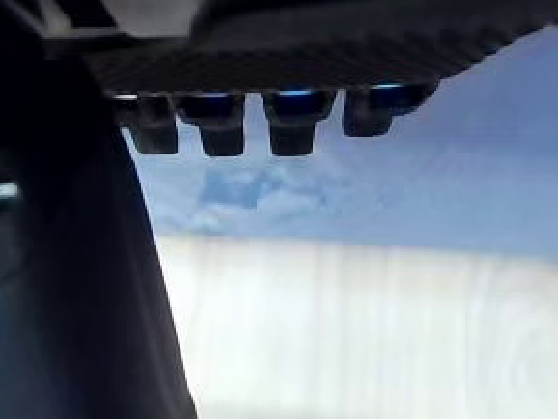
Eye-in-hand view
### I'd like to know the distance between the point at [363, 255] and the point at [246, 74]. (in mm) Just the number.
291

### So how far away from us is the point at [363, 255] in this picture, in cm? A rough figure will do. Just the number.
36

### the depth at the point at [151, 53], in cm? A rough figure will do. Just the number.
7

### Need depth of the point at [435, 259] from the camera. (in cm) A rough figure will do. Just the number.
36

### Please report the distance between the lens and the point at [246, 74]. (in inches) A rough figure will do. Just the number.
3

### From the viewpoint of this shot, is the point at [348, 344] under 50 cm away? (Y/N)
Y

